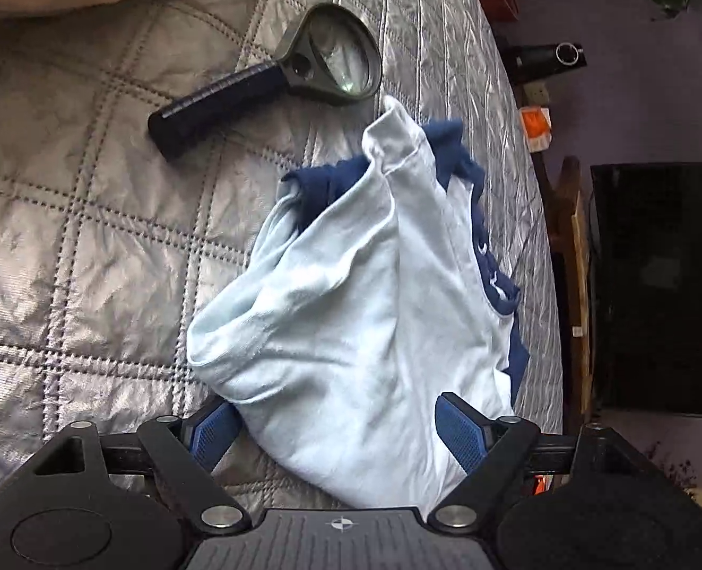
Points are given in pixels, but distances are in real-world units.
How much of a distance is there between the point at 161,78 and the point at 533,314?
1.748 ft

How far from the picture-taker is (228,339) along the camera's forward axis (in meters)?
0.130

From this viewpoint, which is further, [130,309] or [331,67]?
[331,67]

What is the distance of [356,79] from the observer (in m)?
0.215

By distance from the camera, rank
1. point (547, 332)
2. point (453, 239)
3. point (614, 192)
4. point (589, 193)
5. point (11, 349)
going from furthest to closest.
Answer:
point (589, 193) → point (614, 192) → point (547, 332) → point (453, 239) → point (11, 349)

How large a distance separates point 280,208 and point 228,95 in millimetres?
54

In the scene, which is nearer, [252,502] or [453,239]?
[252,502]

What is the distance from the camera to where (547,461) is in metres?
0.085

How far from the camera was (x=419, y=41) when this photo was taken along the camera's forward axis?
0.963ft

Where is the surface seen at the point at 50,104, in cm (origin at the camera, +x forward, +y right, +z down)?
(9.4, -10.0, -6.3)

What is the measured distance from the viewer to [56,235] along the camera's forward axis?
0.329ft

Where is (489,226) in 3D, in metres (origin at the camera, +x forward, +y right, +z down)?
(0.389, 0.142, -0.062)

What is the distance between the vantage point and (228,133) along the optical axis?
15.4 cm

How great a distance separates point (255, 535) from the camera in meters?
0.053

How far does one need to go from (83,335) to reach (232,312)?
0.183ft

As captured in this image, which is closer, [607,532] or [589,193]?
[607,532]

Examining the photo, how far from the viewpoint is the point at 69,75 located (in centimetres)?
9.8

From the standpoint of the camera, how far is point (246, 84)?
0.145m

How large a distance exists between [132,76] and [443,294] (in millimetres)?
229

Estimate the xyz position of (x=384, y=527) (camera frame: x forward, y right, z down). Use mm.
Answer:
(56, 6, 39)

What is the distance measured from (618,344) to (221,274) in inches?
59.65

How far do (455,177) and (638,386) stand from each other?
1.484 metres

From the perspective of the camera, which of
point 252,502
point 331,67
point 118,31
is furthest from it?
point 331,67
